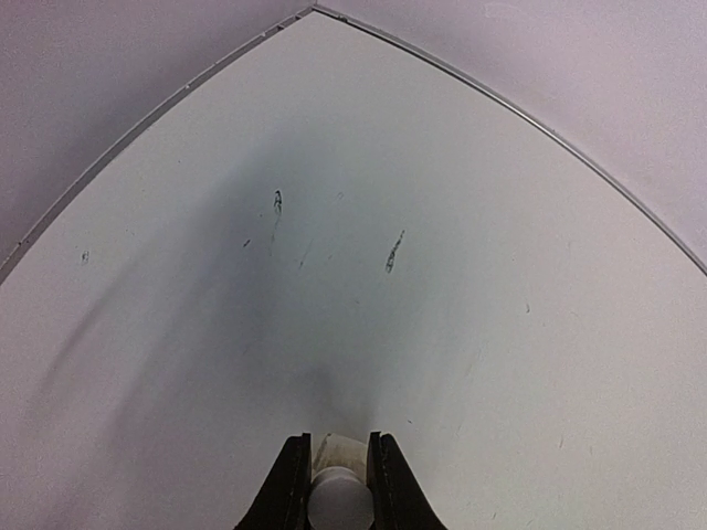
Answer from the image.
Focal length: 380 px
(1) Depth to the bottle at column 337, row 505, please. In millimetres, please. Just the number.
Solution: 61
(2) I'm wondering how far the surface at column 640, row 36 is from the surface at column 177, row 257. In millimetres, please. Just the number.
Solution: 376
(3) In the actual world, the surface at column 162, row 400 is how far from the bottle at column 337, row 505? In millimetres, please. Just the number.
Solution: 98
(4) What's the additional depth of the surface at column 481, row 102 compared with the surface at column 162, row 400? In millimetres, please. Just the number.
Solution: 151
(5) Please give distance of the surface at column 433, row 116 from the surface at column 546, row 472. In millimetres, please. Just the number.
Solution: 234
